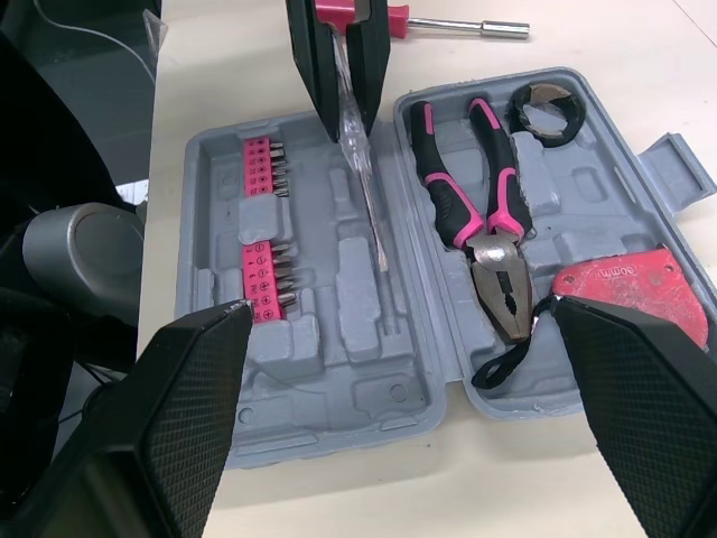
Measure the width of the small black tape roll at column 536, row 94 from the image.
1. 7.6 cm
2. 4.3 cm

2

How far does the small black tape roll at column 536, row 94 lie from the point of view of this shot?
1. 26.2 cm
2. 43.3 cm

1

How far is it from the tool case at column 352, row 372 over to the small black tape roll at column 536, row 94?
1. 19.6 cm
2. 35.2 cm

1

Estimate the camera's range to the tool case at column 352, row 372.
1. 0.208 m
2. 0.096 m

1

